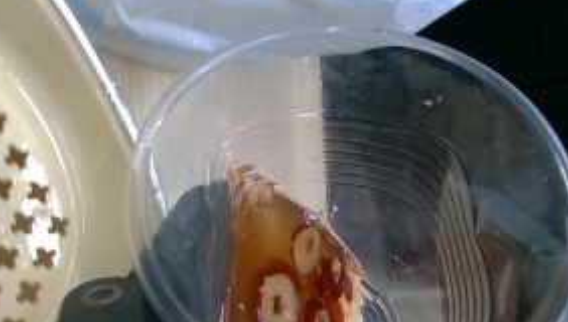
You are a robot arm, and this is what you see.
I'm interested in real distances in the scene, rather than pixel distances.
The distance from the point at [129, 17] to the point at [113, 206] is 0.123 m.
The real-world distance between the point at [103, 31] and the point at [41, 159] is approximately 0.132 m.
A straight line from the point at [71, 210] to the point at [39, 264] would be 0.020 m long.
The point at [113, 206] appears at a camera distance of 0.150 m.
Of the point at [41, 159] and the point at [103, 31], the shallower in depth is the point at [41, 159].
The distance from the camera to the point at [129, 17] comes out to 0.232 m.
